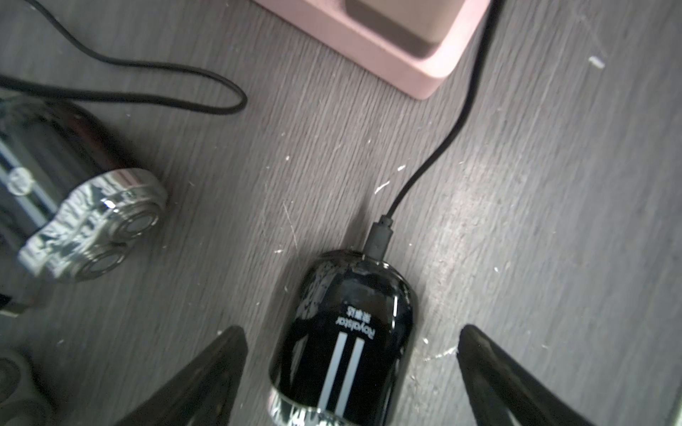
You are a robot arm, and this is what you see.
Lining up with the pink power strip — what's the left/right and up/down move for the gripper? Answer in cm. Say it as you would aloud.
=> Three centimetres right and nine centimetres up.
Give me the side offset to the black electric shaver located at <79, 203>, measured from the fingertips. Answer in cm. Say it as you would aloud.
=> Eleven centimetres left.
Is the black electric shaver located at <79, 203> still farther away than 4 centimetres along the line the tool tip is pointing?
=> No.
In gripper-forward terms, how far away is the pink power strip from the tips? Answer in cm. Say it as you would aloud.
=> Five centimetres.
